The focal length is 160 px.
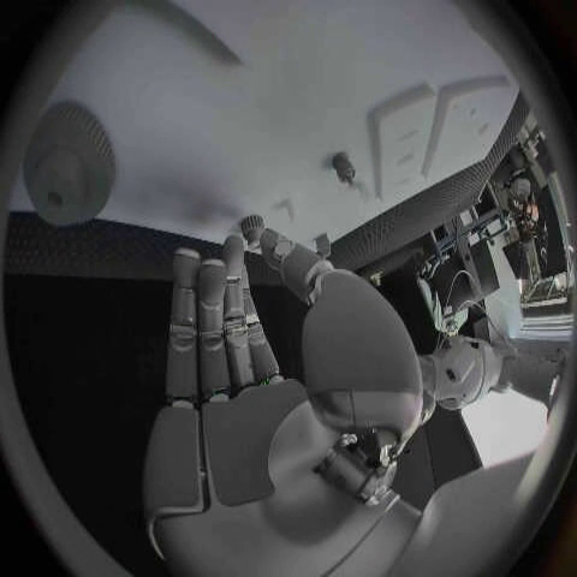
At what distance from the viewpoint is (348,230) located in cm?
23.7

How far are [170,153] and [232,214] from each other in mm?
70

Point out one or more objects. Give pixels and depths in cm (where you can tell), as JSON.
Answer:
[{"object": "round knurled disc", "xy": [66, 162]}, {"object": "peg", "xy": [345, 164], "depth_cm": 10.2}, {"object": "board", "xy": [241, 108]}]

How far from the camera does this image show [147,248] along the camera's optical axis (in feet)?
0.389

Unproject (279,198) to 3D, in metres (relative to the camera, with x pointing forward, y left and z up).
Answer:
(0.133, 0.004, 0.062)

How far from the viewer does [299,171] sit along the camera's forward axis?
0.111 meters

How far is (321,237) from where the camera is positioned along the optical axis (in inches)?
8.85

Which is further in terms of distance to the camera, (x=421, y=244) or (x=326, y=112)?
(x=421, y=244)

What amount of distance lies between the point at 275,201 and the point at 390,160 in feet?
0.355

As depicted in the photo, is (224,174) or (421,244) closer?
(224,174)

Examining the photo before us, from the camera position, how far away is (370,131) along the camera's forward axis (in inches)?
3.39

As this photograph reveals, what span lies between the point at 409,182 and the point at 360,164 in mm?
95

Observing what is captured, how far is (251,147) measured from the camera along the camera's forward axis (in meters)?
0.082

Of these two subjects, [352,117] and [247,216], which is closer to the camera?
[352,117]

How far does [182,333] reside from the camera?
0.081 metres

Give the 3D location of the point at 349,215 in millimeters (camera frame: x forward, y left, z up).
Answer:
(198, -87, 77)

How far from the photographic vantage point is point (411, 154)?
0.103m

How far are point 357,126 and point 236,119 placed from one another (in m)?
0.079
